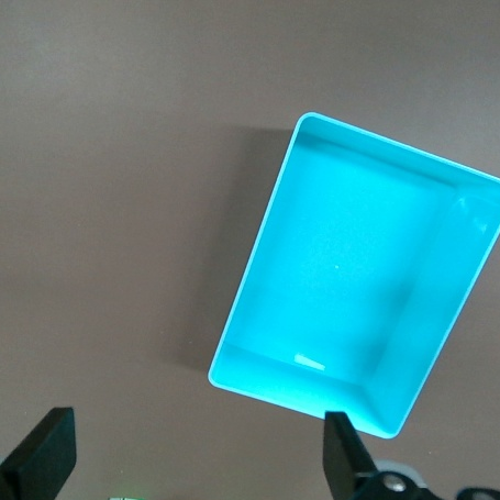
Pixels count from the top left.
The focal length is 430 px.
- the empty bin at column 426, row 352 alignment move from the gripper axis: 0.241m to the right / 0.079m down
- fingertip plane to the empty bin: 0.319m
